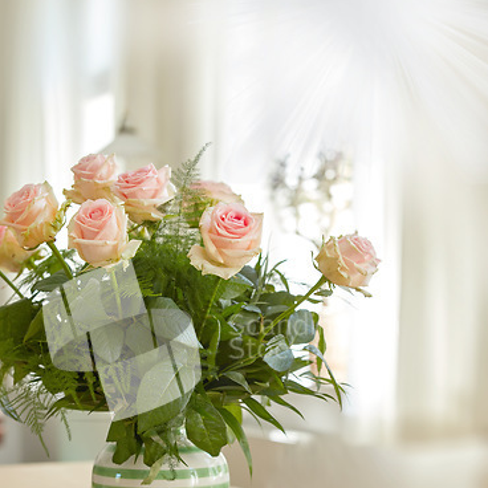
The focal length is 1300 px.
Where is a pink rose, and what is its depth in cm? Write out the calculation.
Position in the image: (227, 240)
Edges: (203, 273), (247, 211)
Span in pixels = sqrt((247 - 203)**2 + (273 - 211)**2) = 76 px
Physical span ~ 6.7 cm
Depth = focal length * physical span / span in pixels = 1300 * 6.7 / 76 = 114.6 cm
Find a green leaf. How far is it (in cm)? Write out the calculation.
Position in the image: (163, 394)
Edges: (139, 432), (183, 365)
Span in pixels = sqrt((183 - 139)**2 + (432 - 365)**2) = 80 px
Physical span ~ 7.2 cm
Depth = focal length * physical span / span in pixels = 1300 * 7.2 / 80 = 117.0 cm
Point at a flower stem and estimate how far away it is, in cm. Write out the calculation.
Position in the image: (296, 305)
Edges: (263, 334), (325, 279)
Span in pixels = sqrt((325 - 263)**2 + (334 - 279)**2) = 83 px
Physical span ~ 7.8 cm
Depth = focal length * physical span / span in pixels = 1300 * 7.8 / 83 = 122.2 cm
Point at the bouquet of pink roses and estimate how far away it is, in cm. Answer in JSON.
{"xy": [150, 308], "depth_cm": 117.2}
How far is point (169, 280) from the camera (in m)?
1.213
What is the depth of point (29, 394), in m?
1.233
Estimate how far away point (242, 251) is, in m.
1.139
